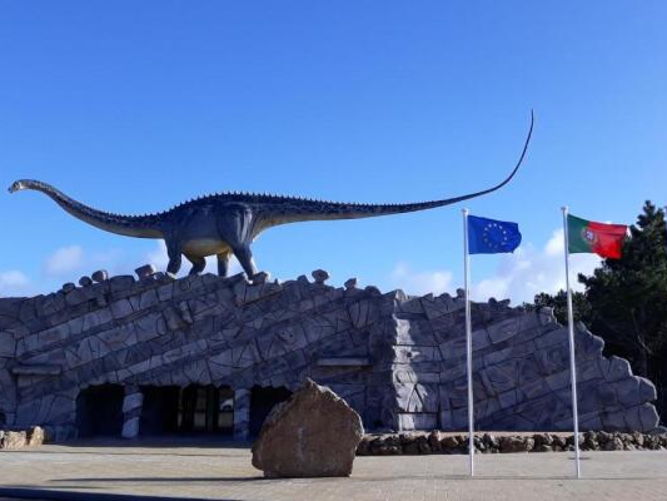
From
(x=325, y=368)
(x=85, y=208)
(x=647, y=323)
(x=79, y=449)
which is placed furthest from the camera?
(x=647, y=323)

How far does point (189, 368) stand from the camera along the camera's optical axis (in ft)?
65.1

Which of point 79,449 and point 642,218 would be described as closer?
point 79,449

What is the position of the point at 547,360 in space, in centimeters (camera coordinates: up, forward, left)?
(-282, 1908, -551)

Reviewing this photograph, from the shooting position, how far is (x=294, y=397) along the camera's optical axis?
33.7ft

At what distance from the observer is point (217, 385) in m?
19.7

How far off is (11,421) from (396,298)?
35.6 ft

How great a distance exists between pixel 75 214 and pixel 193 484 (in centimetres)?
1560

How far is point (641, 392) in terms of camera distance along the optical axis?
18.5m

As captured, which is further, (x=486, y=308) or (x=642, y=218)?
(x=642, y=218)

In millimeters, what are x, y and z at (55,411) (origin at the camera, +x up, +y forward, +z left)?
(-4305, 20169, 7433)

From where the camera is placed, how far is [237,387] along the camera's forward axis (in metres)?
19.6

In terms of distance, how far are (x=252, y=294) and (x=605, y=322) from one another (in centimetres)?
1736

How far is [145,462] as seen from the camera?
13.0 m

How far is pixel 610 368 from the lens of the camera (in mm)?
18931

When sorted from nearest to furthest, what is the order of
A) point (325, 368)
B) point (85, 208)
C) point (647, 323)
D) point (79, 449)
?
point (79, 449)
point (325, 368)
point (85, 208)
point (647, 323)

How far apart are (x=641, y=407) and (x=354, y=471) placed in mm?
10410

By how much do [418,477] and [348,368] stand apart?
8.97 metres

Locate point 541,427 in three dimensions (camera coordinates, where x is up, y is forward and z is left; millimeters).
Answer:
(-4411, 18449, -5173)

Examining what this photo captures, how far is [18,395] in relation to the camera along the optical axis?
2056cm

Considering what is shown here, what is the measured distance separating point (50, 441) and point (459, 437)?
10147 mm

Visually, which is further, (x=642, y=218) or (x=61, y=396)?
(x=642, y=218)

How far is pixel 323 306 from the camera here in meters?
20.0
